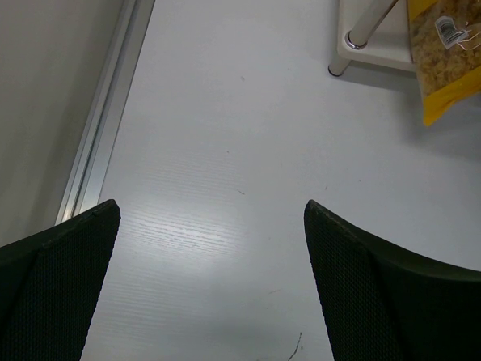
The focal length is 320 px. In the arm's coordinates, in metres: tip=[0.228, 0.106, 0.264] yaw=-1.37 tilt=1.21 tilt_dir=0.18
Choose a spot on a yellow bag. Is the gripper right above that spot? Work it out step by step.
Yellow bag: pixel (444, 0)
Going straight down, the gripper lands at: (203, 250)
Error right in the image ≈ 0.273 m
Error up in the image ≈ 0.280 m
Image right, in the arm's axes = (cos(yaw), sin(yaw)) = (cos(-1.37), sin(-1.37)) = (0.199, -0.980)
Image up, in the arm's axes = (-sin(yaw), cos(yaw)) = (0.980, 0.199)
Move = error right * image right + error up * image up = 0.273 * (0.199, -0.980) + 0.280 * (0.980, 0.199) = (0.329, -0.212) m
New position = tip + move = (0.228, 0.106) + (0.329, -0.212) = (0.557, -0.106) m
Distance to move = sqrt(0.329^2 + (-0.212)^2) = 0.391 m
Lined up (within 0.02 m)? 0.391 >= 0.02, so no
